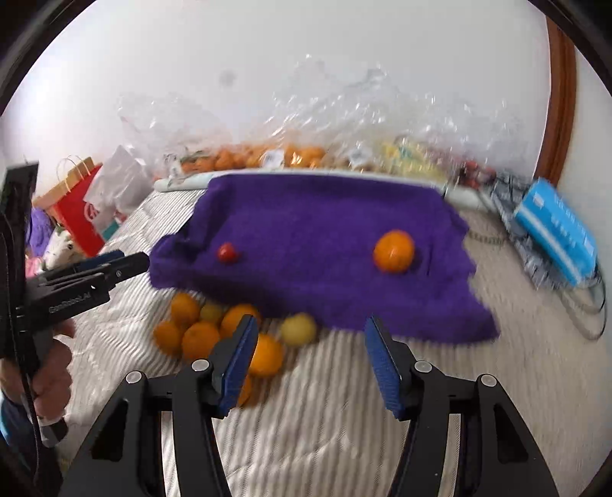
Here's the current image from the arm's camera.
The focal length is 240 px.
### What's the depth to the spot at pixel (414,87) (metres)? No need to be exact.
About 0.34 metres.

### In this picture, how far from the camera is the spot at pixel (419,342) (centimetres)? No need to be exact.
About 19 centimetres.

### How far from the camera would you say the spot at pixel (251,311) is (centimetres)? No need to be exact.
About 20 centimetres.

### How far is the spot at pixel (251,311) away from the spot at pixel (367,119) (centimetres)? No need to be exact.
About 37 centimetres.

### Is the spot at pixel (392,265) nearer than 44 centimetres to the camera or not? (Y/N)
Y.

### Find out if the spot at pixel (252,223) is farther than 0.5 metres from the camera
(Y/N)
N.

